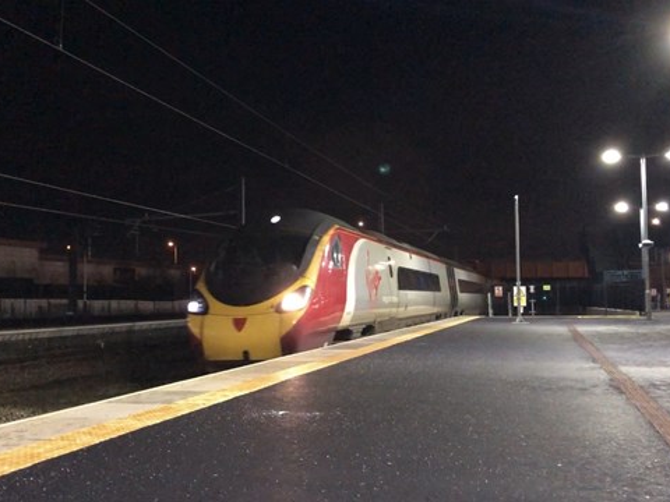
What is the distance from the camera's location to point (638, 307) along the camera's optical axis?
42.3 m

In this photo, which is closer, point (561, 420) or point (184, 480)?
point (184, 480)

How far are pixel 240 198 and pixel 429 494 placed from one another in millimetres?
30052

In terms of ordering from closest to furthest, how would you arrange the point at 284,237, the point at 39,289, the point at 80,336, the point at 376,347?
the point at 376,347 → the point at 284,237 → the point at 80,336 → the point at 39,289

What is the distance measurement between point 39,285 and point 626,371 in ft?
138

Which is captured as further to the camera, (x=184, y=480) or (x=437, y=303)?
(x=437, y=303)

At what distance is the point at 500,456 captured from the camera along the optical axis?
5466mm

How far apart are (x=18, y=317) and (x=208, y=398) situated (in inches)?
1261

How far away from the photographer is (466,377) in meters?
9.21

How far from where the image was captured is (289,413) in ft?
23.0

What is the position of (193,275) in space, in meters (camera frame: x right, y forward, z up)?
(-13.34, 66.24, -2.30)

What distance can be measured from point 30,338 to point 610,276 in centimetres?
4083

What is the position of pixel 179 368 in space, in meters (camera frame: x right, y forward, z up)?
(-4.38, 19.80, -3.32)

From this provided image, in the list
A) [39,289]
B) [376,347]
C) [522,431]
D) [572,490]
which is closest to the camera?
[572,490]

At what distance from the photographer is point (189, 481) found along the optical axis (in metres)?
4.96

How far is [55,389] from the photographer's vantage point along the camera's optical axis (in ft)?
52.6

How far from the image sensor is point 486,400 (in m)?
7.49

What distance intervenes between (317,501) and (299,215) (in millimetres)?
12109

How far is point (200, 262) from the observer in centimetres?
7305

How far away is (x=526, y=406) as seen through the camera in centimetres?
720

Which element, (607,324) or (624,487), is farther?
(607,324)

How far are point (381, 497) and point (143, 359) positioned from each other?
730 inches

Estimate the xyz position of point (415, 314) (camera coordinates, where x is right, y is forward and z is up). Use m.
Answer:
(2.83, 24.90, -2.24)
